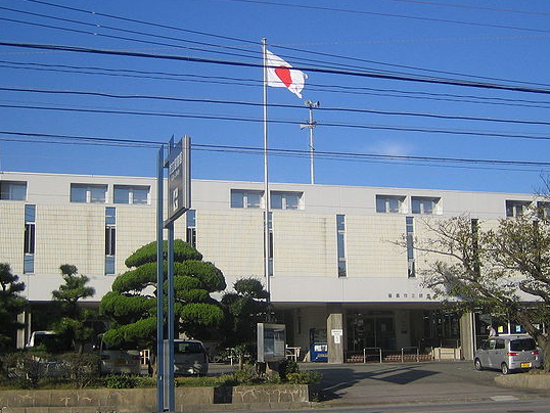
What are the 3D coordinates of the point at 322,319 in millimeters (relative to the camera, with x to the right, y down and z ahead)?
(3302, 7861, 52851)

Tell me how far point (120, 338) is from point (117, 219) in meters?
17.0

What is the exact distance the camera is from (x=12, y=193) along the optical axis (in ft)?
147

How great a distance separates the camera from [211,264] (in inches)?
1349

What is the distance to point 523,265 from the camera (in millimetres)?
32364

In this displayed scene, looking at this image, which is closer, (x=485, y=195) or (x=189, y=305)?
(x=189, y=305)

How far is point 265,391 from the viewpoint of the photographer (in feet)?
82.3

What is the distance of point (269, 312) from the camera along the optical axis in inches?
1558

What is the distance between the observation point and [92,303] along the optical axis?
44.7 meters

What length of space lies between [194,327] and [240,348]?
5.65 metres

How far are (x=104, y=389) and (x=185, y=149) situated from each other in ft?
26.8

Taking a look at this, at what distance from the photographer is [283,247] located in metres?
47.8

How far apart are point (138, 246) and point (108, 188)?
13.5 feet

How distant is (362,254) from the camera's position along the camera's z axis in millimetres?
49347

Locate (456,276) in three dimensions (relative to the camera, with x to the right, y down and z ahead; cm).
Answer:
(826, 320, 3480)

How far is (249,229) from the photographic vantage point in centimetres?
4727

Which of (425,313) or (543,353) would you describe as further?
(425,313)

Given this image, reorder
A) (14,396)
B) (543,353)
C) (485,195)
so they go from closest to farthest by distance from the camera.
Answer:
(14,396) → (543,353) → (485,195)

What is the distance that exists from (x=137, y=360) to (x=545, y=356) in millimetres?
17048

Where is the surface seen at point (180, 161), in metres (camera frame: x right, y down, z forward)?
(-2.67, -1.28, 21.45)

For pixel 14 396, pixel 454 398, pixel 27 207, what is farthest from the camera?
pixel 27 207

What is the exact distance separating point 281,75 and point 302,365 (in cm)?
2025

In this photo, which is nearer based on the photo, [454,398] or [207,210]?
[454,398]
